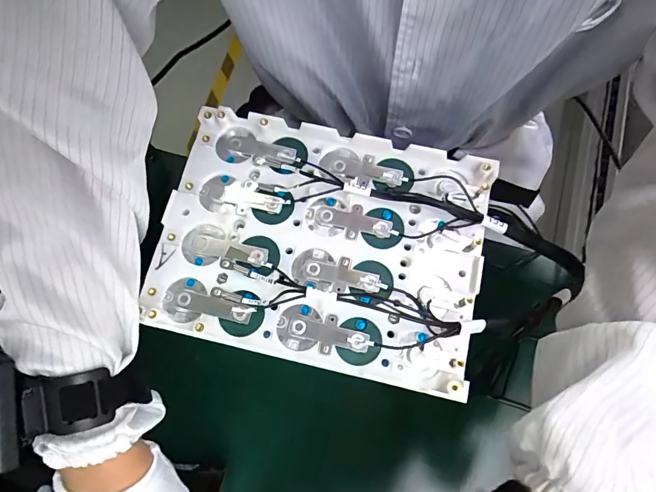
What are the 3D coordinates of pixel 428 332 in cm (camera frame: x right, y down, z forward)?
(6.9, 5.9, 29.7)

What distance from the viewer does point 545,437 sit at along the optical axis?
0.742 ft

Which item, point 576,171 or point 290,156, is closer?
point 290,156

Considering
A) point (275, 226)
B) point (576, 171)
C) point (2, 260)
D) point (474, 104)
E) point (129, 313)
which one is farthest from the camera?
point (576, 171)

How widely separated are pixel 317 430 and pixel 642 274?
1.014 ft

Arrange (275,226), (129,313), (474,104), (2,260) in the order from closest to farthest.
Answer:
1. (2,260)
2. (129,313)
3. (275,226)
4. (474,104)

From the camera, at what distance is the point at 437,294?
12.11 inches

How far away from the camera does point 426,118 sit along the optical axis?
0.406 meters

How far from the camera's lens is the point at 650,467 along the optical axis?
22.2cm

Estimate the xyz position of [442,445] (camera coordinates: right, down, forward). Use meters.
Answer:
(0.109, 0.189, 0.410)

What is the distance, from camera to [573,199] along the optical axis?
82.4 centimetres

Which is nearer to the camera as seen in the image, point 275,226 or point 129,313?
point 129,313

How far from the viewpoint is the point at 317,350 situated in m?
0.299

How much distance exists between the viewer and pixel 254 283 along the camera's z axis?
31.0cm

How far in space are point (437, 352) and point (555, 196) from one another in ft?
2.295

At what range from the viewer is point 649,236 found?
27.1cm

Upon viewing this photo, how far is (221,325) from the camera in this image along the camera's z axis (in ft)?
0.999

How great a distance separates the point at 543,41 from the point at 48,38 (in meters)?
0.291

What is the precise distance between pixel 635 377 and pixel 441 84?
0.815 ft

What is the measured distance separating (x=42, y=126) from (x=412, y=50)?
0.252m

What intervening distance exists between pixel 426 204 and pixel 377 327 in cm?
9.9

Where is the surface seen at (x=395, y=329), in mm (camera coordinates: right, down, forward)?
(47, 59, 303)

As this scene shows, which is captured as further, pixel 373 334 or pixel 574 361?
pixel 373 334
